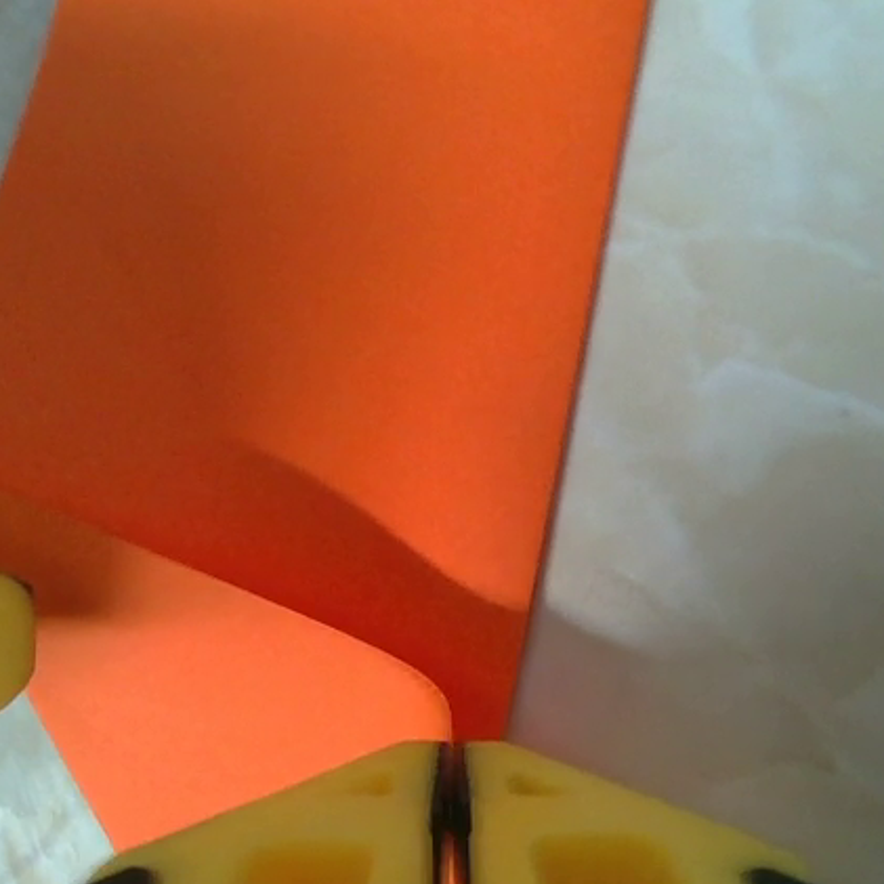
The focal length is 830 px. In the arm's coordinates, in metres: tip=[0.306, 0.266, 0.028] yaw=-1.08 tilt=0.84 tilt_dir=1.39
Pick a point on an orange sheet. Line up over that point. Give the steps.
Orange sheet: at (261, 337)
Spot straight below the gripper: (538, 749)
Error right in the image ≈ -0.030 m
Error up in the image ≈ 0.054 m
Image right, in the arm's axes = (cos(yaw), sin(yaw)) = (cos(-1.08), sin(-1.08)) = (0.471, -0.882)
Image up, in the arm's axes = (-sin(yaw), cos(yaw)) = (0.882, 0.471)
Move = error right × image right + error up × image up = -0.030 × (0.471, -0.882) + 0.054 × (0.882, 0.471) = (0.033, 0.052) m
New position = tip + move = (0.306, 0.266) + (0.033, 0.052) = (0.339, 0.318) m
Length of the move = √(0.033² + 0.052²) = 0.062 m
Already lined up (within 0.02 m)? 0.062 ≥ 0.02, so no
